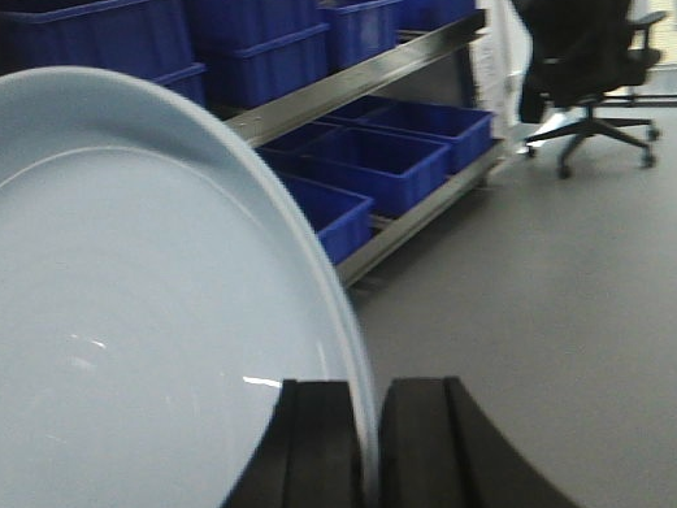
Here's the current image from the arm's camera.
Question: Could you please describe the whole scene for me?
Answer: A smooth, round, pale dish fills much of the left side of the view, with dark gripper fingers at the bottom. Behind it, blue bins sit on metal shelves, and a dark office chair with a wheeled base stands on a grey floor at the upper right.

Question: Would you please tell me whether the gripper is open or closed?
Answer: Nearly closed, with a narrow gap.

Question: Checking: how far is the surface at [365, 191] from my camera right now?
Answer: Somewhere near 2.34m.

